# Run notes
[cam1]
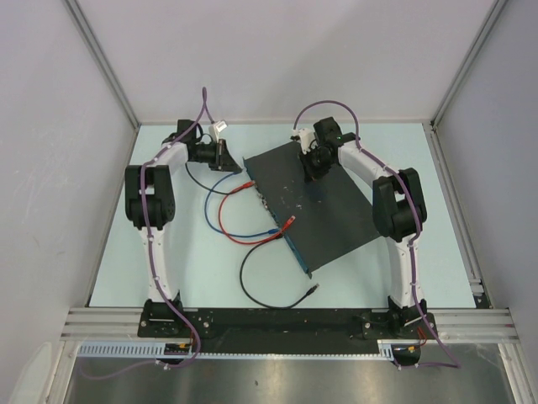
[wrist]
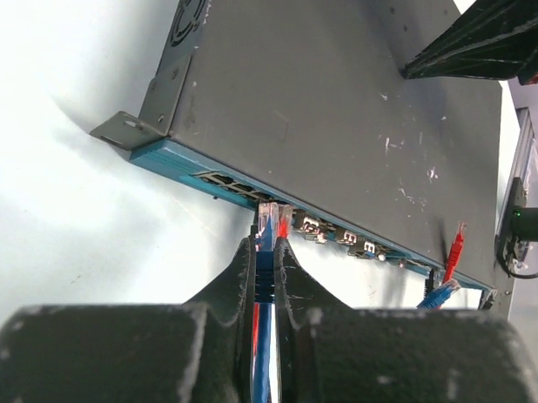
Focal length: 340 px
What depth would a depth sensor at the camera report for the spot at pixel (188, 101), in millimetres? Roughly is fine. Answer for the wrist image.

150 millimeters

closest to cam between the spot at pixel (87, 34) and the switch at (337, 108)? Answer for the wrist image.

the spot at pixel (87, 34)

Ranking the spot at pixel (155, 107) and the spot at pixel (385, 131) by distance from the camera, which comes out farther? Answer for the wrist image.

the spot at pixel (385, 131)

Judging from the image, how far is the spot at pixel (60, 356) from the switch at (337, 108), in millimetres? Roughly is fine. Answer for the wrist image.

215 millimeters

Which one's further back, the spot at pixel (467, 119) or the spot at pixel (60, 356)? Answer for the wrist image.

the spot at pixel (467, 119)

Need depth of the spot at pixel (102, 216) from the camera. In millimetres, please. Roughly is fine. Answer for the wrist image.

165 millimeters

